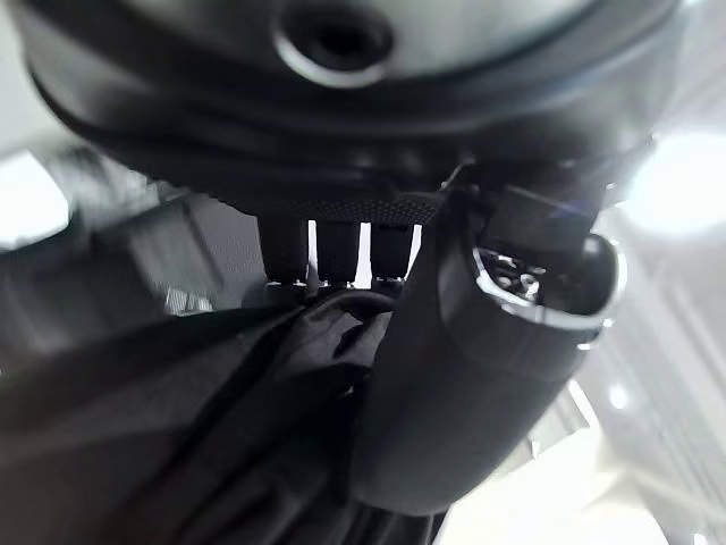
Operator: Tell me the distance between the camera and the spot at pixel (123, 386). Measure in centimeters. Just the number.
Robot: 8.9
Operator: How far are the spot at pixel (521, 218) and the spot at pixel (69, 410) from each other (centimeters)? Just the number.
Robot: 11.1
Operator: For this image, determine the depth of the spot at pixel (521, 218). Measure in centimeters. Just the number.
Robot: 6.3
